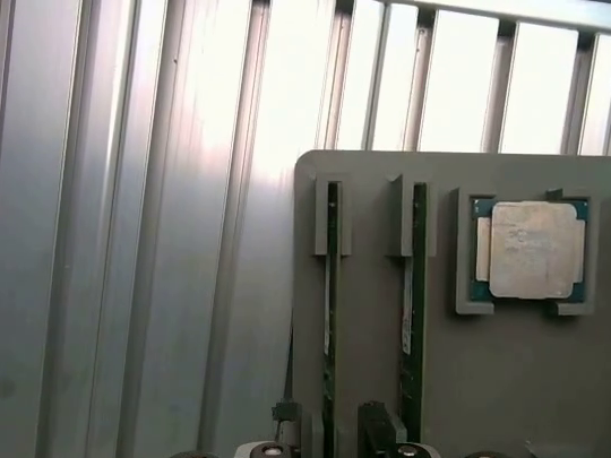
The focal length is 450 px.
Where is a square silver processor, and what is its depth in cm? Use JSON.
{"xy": [538, 236], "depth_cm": 19.7}
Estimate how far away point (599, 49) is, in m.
0.22
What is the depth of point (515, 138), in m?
0.22
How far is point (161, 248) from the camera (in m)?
0.22
